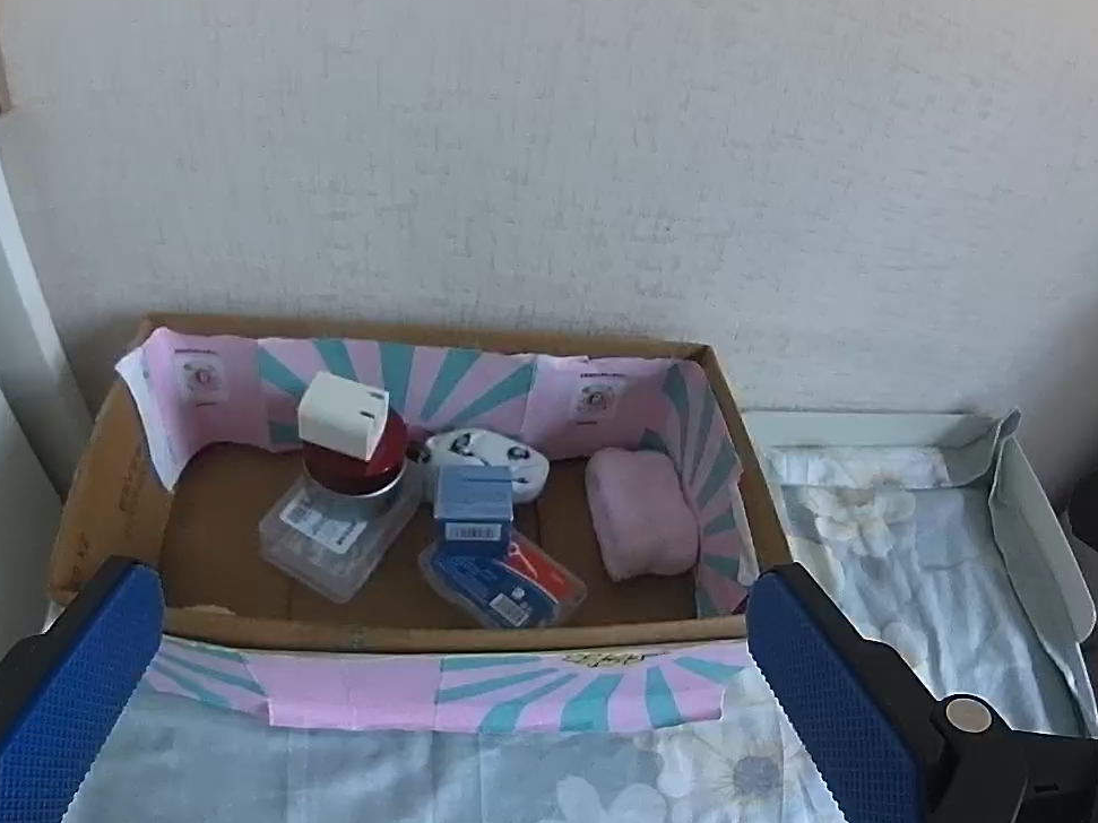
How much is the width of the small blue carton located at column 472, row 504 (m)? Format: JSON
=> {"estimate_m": 0.041}
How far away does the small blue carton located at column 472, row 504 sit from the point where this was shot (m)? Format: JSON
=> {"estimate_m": 0.362}
